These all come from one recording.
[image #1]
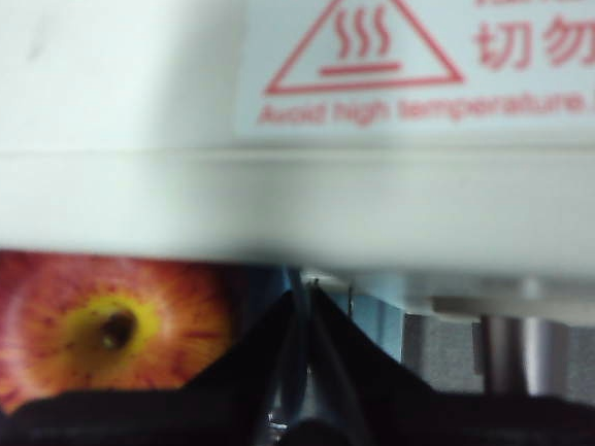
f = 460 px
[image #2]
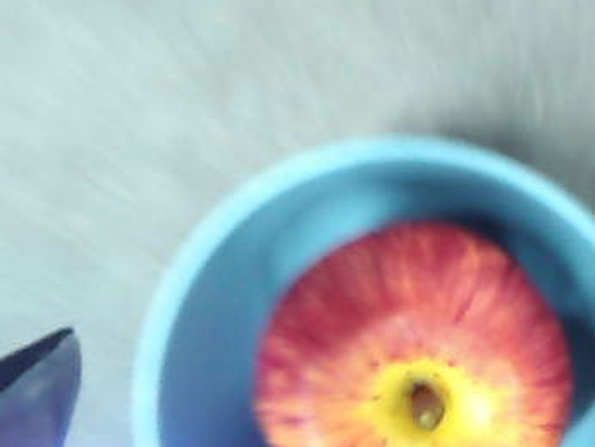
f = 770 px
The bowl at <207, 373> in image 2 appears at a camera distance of 0.207 m.
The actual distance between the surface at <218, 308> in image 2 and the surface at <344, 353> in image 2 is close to 0.051 m.
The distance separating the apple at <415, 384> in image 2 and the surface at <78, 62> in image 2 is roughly 0.157 m.
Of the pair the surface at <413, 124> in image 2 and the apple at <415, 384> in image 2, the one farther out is the surface at <413, 124> in image 2.
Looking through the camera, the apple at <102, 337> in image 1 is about 0.118 m away.
